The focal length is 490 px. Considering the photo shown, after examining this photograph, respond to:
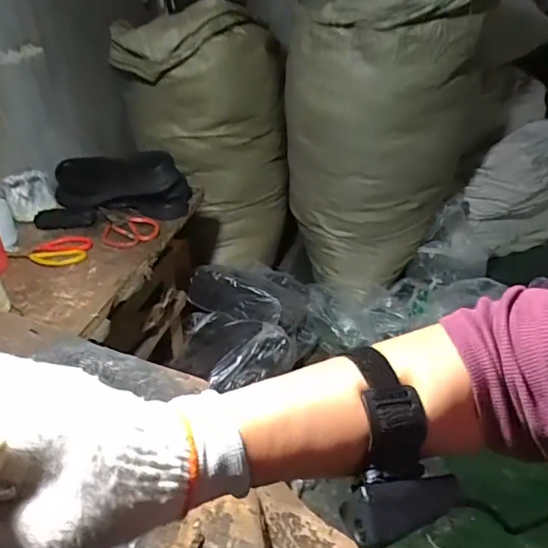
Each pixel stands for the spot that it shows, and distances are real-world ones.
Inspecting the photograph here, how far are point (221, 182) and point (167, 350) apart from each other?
0.543 metres

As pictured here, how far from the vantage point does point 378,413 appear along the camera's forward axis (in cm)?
28.3

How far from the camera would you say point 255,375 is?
1.050 meters

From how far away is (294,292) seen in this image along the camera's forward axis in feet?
4.467

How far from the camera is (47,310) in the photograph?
76.4 cm

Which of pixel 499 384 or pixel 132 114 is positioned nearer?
pixel 499 384

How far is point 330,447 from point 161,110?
1269 millimetres

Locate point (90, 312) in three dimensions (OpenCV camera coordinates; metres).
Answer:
(-0.285, 0.059, 0.758)

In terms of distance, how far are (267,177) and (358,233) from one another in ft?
1.108

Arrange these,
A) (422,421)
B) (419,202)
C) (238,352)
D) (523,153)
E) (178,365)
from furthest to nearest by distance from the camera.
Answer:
(523,153) → (419,202) → (178,365) → (238,352) → (422,421)

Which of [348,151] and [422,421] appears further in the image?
[348,151]

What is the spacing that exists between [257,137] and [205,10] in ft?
1.186

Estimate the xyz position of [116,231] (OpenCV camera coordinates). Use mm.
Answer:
(-317, -86, 981)

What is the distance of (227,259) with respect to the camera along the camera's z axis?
1.607 m

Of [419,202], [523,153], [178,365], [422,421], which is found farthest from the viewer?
[523,153]

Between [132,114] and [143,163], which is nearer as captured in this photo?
[143,163]

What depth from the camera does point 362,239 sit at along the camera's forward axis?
1478 millimetres

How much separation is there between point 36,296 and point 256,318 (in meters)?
0.500

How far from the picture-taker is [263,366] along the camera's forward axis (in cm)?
106.3

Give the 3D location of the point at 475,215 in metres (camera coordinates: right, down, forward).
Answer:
(0.687, -0.199, 1.671)

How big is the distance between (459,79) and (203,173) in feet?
2.409

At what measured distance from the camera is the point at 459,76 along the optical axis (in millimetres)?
1139

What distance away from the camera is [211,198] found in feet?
4.917
